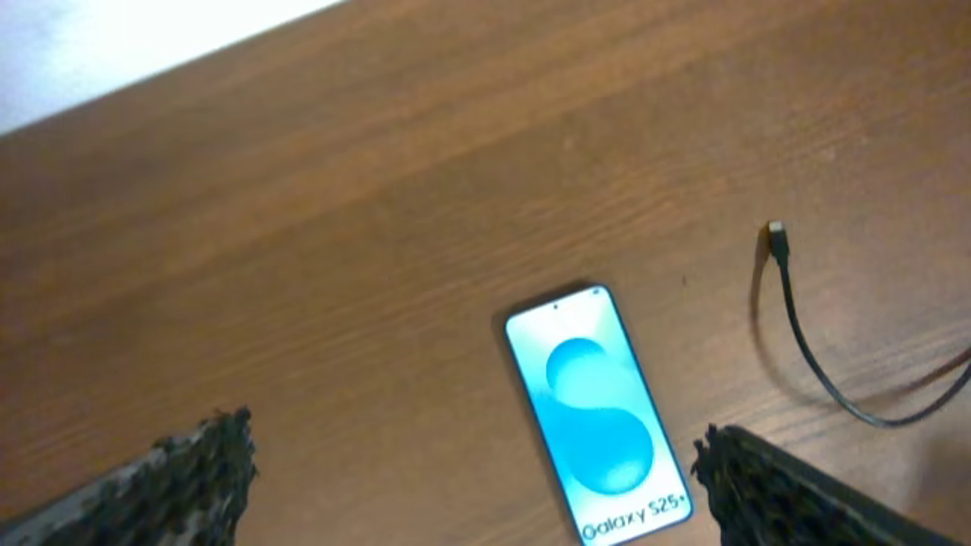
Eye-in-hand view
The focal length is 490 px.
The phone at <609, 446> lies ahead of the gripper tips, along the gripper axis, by 6.4 in.
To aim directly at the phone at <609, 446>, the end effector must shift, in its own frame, down.
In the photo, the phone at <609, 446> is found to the right of the gripper.
